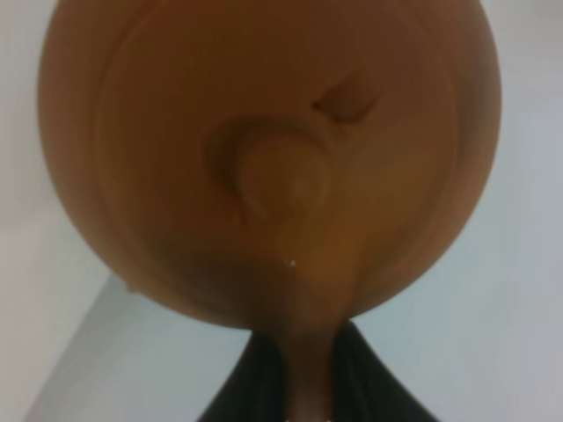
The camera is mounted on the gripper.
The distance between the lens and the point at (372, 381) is nine centimetres.
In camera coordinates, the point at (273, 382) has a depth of nine centimetres.
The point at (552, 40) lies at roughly eighteen centimetres from the camera.
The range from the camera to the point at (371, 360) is ten centimetres.
